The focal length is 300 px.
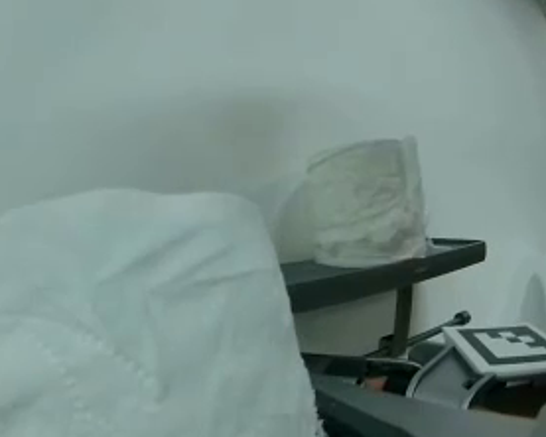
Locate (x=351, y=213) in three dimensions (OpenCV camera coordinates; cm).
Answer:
(6.4, -0.4, 25.8)

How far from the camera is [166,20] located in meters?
0.291

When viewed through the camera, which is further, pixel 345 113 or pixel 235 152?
pixel 345 113

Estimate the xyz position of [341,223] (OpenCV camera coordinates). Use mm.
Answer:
(57, 4, 265)

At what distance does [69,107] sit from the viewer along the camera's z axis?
8.88 inches

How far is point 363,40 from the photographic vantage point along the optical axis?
44.0 cm

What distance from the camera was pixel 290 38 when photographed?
1.207 feet

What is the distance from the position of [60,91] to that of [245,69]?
0.656 feet

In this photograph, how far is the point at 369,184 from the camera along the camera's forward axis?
0.251 metres

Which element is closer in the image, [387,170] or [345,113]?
[387,170]

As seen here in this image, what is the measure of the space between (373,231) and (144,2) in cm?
33.4

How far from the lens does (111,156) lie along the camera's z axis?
9.39 inches

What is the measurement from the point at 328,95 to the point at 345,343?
0.281 meters

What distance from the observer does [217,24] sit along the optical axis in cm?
32.1

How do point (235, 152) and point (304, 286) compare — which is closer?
point (304, 286)

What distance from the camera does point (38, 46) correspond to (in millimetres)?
217

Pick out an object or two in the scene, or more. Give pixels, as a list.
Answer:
- full white toilet paper roll (129, 398)

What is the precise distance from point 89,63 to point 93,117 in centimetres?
6.3
